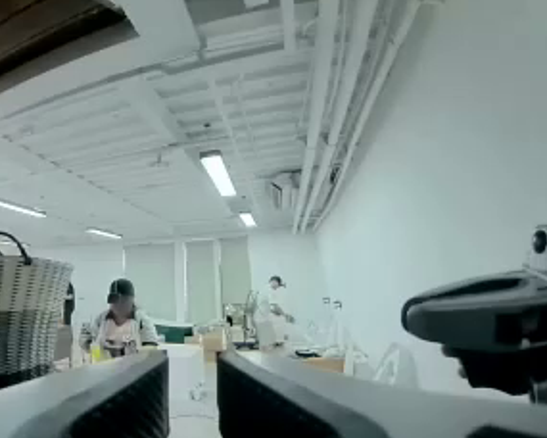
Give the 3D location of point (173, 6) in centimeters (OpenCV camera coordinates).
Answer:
(-38.8, -94.4, 103.9)

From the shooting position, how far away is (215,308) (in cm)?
505.8

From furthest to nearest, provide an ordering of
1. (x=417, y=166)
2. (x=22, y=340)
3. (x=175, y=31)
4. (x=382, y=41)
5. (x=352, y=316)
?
(x=352, y=316)
(x=417, y=166)
(x=382, y=41)
(x=175, y=31)
(x=22, y=340)

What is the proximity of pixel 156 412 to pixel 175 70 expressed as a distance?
162.7cm

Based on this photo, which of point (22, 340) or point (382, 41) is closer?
point (22, 340)

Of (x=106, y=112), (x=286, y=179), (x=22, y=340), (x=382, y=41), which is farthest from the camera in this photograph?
(x=286, y=179)

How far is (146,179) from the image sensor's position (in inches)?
136.13

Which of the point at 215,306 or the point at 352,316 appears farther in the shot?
the point at 215,306

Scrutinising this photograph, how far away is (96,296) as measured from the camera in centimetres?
452.1

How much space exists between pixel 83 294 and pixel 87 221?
1440 millimetres

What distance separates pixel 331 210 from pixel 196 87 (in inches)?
116.77

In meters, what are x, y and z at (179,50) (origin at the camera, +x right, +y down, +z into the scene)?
(-0.449, -0.883, 1.310)

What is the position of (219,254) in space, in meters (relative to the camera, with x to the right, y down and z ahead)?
(-0.977, 0.670, 5.299)

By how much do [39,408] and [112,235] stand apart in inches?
209.99

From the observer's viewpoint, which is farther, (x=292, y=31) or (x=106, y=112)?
(x=106, y=112)

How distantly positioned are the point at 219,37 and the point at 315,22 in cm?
51.2

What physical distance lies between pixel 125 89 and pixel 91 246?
4491 millimetres

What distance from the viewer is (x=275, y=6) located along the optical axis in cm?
121.1

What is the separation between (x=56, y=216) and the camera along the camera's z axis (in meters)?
3.880

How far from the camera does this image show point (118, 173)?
10.425 ft

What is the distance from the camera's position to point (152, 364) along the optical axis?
0.093 m

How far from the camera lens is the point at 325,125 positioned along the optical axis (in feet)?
7.439

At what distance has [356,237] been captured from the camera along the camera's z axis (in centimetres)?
322.3
